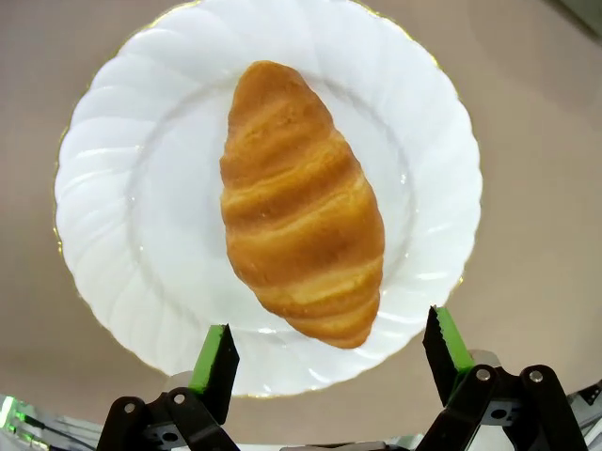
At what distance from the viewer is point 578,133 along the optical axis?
7.13 inches

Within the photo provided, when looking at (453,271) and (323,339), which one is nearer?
(323,339)

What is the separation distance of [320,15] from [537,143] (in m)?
0.159

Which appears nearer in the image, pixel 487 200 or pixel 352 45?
pixel 352 45

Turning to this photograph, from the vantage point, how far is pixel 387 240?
179mm

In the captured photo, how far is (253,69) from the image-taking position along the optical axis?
12.2 centimetres

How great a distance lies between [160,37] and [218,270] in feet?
0.383

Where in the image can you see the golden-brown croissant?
(299, 209)

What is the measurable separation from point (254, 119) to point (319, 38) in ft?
0.157

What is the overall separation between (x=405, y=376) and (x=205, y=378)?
192 mm

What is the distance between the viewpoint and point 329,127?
0.132 meters

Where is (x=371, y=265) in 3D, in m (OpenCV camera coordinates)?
(0.029, 0.015, 0.141)

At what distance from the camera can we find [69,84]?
5.00 inches

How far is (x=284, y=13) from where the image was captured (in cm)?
12.2

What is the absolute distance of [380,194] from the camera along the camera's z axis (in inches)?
6.62

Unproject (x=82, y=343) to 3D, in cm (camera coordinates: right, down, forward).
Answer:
(-14.7, 7.6, 18.7)

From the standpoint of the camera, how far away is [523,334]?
0.254 meters

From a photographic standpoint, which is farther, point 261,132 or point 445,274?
point 445,274

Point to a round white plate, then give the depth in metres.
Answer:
(121,189), 0.144 metres
